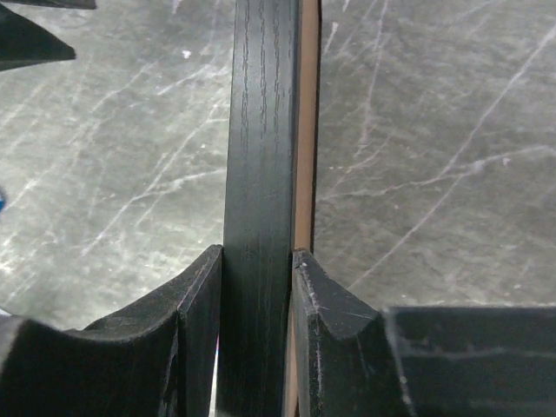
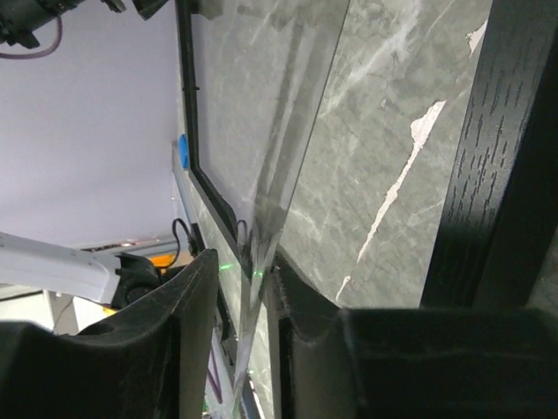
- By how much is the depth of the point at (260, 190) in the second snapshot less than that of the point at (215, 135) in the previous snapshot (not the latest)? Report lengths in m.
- 0.165 m
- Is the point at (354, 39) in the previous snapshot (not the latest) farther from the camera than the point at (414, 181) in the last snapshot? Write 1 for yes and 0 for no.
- 1
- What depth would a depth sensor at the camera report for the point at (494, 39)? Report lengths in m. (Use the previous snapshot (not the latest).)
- ~0.470 m
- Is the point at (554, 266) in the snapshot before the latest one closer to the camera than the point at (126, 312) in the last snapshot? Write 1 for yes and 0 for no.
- 0
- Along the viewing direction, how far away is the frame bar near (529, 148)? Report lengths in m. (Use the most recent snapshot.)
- ~0.096 m
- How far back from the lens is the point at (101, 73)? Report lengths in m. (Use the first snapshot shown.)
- ~0.539 m
